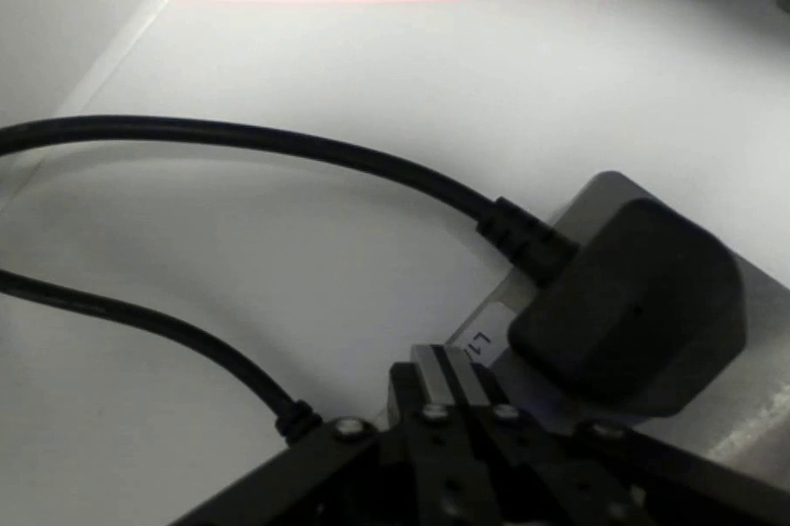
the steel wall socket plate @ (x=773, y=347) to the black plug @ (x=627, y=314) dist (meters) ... 0.045
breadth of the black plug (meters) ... 0.049
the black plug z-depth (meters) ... 0.139
